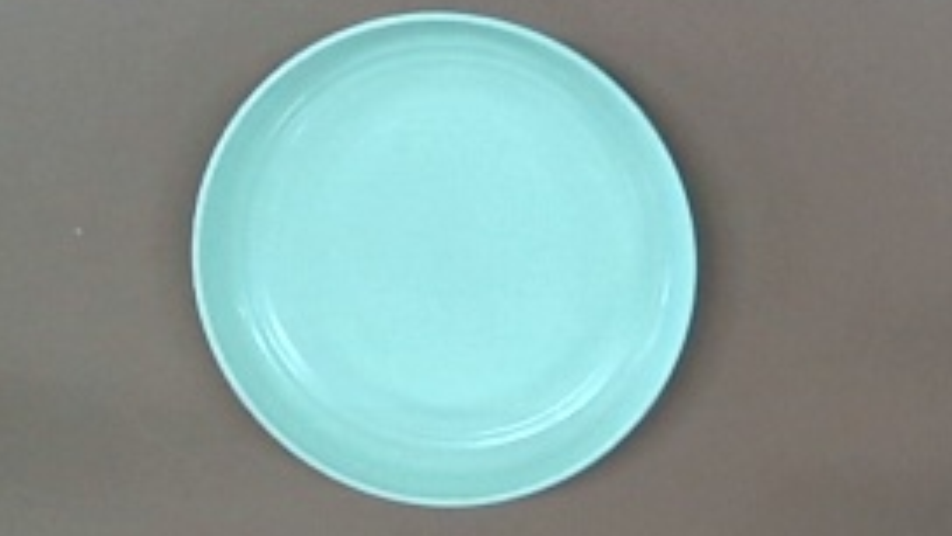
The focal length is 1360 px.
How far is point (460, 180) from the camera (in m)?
0.543
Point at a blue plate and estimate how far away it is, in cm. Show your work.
Location: (442, 243)
Edge pixels: (194, 260), (694, 260)
Apparent span = 694 - 194 = 500 px
Actual span ≈ 19.8 cm
Depth = focal length * actual span / apparent span = 1360 * 19.8 / 500 = 53.9 cm
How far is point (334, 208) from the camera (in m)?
0.547
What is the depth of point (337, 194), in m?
0.546
